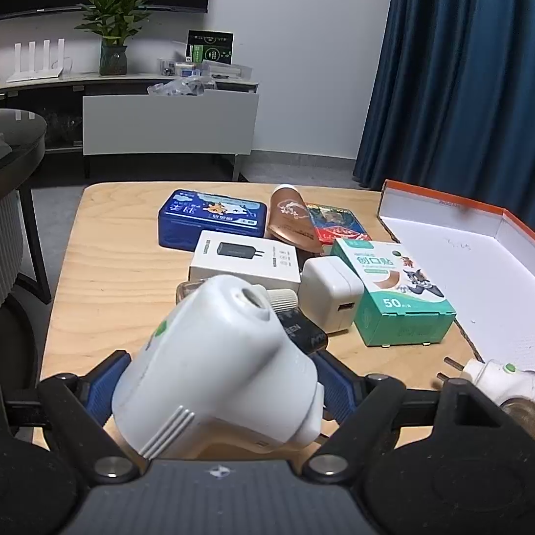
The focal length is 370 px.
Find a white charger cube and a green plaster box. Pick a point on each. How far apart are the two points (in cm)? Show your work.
White charger cube: pixel (331, 293), depth: about 21.8 cm
Green plaster box: pixel (395, 293), depth: about 23.5 cm
Offset in the image plane: about 5.3 cm
Depth offset = 23.5 - 21.8 = 1.7 cm
Straight-line distance = sqrt(offset in the image plane^2 + depth offset^2) = sqrt(5.3^2 + 1.7^2) = 5.6 cm
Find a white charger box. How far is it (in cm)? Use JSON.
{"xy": [246, 258], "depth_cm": 25.8}
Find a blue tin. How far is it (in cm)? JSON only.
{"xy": [211, 219], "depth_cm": 29.8}
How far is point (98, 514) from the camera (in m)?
0.046
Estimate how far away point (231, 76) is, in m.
1.337
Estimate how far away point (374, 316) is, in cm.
22.5
